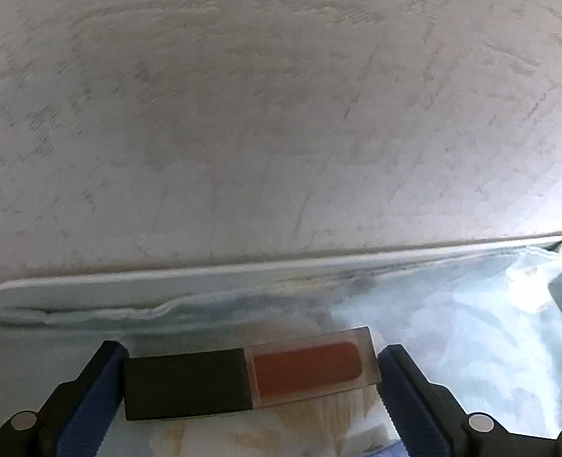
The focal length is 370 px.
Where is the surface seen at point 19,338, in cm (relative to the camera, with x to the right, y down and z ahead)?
(-10.1, 3.9, 11.1)

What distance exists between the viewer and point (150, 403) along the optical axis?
9.1 centimetres

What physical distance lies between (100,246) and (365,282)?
0.100 m

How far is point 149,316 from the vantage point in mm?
121

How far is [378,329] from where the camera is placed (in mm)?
143

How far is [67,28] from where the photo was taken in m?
0.052

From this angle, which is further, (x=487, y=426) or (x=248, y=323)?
(x=248, y=323)

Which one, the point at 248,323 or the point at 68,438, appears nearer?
the point at 68,438

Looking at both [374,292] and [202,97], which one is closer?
[202,97]

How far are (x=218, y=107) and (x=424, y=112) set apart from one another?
2.03 inches

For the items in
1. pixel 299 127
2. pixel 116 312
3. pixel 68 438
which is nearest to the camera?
pixel 68 438

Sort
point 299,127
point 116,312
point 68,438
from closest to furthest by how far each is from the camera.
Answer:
point 68,438 < point 299,127 < point 116,312

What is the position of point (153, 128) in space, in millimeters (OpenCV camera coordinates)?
(-27, -22, 75)

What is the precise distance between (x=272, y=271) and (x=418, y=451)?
7.6 centimetres

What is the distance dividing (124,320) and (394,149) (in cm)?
10.5

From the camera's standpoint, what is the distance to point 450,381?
0.138 meters

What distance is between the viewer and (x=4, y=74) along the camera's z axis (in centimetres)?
5.4

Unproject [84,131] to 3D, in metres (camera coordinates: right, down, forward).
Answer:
(-0.041, -0.022, 0.069)

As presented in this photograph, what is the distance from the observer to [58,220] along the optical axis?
8.6 cm

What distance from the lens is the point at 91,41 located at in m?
0.056

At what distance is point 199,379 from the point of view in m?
0.095

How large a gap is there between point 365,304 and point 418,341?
31 millimetres

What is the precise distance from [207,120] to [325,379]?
0.077 meters
